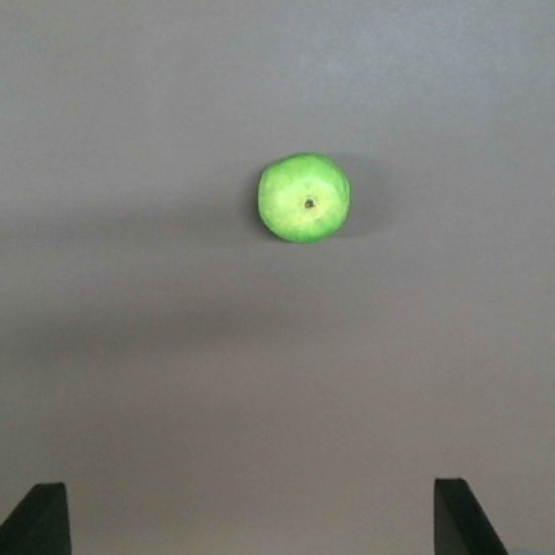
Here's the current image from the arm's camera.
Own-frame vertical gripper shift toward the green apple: up
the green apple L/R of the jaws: right
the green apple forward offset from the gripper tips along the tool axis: 35 centimeters
